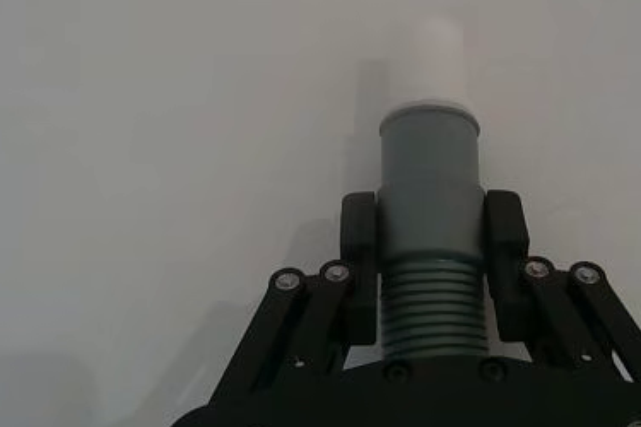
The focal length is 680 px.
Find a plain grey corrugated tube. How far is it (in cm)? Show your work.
Pixel: (433, 197)
Edges: (380, 189), (479, 187)
Size in pixels = √((479 - 380)² + (189 - 187)²) = 99 px
Real size ≈ 2.3 cm
Depth = focal length · real size / size in pixels = 680 · 2.3 / 99 = 15.8 cm
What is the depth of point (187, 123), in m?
0.173
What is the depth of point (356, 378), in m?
0.104
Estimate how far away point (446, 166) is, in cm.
15.5
